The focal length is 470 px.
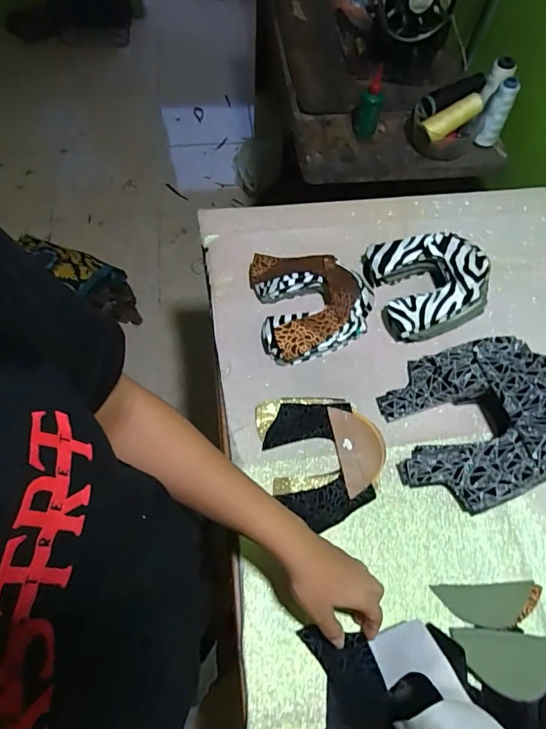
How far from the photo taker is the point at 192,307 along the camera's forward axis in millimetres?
1577

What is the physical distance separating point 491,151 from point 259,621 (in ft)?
2.879

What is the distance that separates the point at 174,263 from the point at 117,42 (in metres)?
1.228

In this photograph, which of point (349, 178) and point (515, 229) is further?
point (349, 178)

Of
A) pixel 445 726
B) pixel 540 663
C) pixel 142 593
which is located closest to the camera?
pixel 142 593

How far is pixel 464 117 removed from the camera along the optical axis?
0.831 meters

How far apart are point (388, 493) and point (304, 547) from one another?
180mm

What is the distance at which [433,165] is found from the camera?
0.862 m

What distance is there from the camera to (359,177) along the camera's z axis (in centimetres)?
84.9

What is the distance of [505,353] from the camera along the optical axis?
571 mm

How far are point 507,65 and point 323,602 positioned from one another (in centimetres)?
91.8

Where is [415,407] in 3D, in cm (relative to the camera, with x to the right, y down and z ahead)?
(18.3, 5.5, 60.4)

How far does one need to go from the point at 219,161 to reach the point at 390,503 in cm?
171.9

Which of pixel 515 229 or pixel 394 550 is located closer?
pixel 394 550

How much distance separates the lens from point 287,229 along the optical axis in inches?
29.91

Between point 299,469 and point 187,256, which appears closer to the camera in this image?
point 299,469

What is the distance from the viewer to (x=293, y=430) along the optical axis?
59.0 cm

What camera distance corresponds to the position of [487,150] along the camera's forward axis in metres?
0.873

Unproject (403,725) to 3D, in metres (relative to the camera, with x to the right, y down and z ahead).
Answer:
(0.110, 0.303, 0.397)

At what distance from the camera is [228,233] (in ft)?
2.423

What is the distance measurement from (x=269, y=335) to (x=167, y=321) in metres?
1.028

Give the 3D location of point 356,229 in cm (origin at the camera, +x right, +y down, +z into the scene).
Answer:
(13.4, -21.8, 75.8)

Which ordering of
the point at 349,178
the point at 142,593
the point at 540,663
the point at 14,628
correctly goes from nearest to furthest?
the point at 14,628, the point at 142,593, the point at 540,663, the point at 349,178
